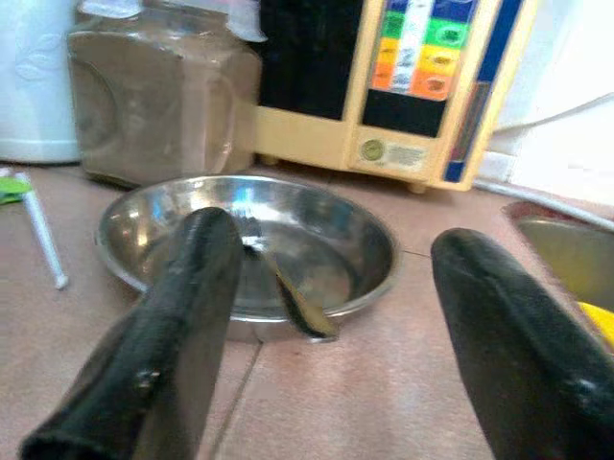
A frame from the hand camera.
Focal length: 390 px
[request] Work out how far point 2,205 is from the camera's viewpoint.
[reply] About 24.5 centimeters
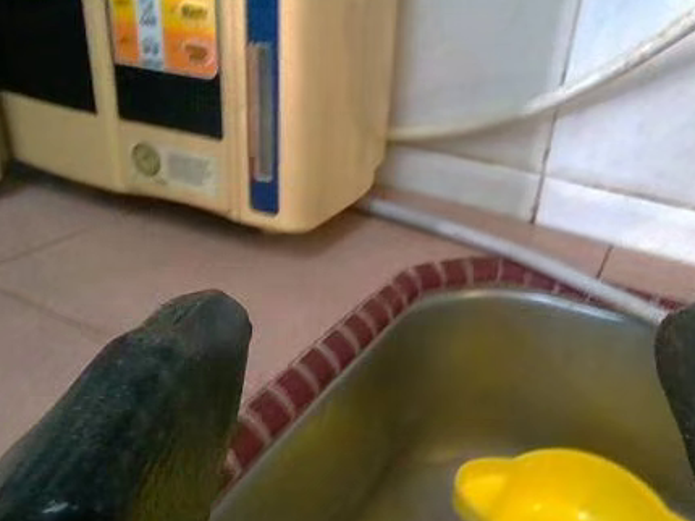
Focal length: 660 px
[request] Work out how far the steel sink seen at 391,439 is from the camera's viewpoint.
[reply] About 38.1 centimeters
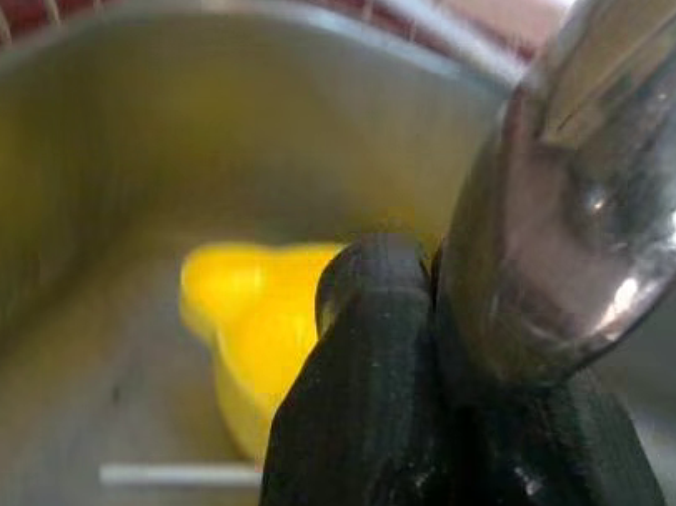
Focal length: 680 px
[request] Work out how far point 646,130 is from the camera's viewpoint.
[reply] About 6.1 centimeters
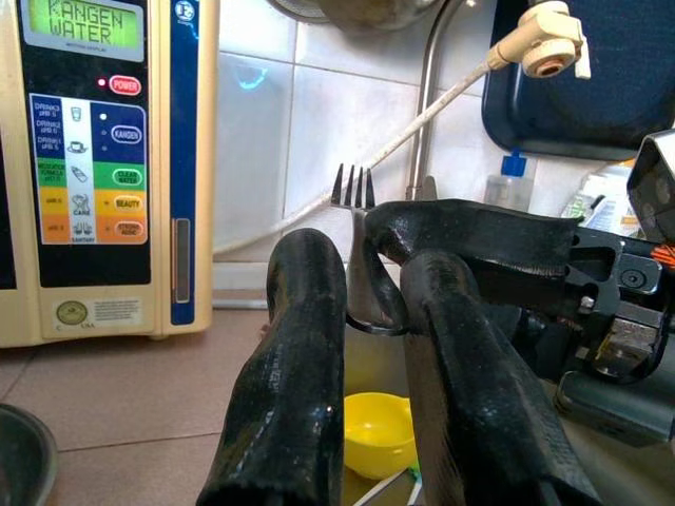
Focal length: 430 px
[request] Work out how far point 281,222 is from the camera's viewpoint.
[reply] About 51.9 centimeters
